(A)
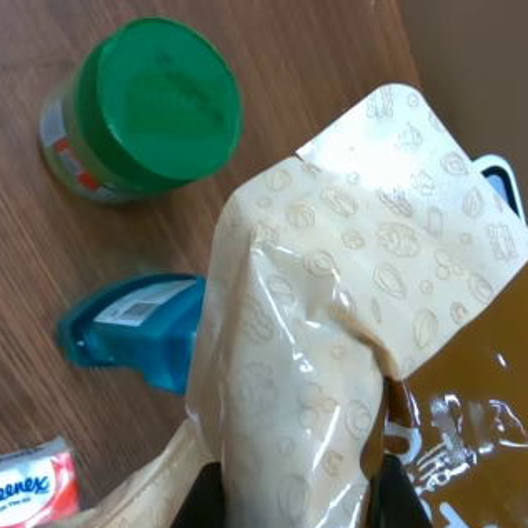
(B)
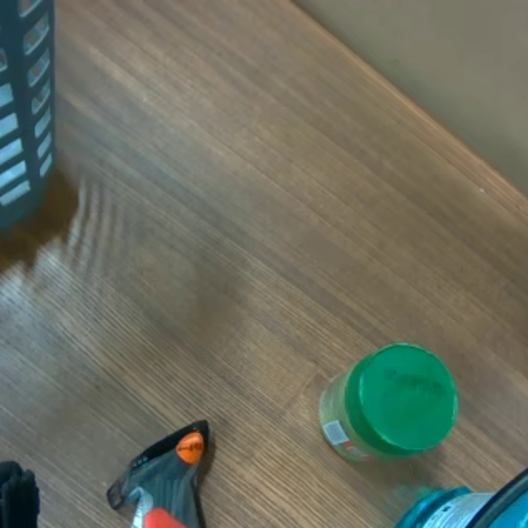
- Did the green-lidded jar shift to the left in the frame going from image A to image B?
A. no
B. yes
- A
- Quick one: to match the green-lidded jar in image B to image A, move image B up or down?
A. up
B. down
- A
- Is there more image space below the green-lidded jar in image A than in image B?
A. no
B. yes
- B
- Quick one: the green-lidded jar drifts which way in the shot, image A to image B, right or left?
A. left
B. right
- B
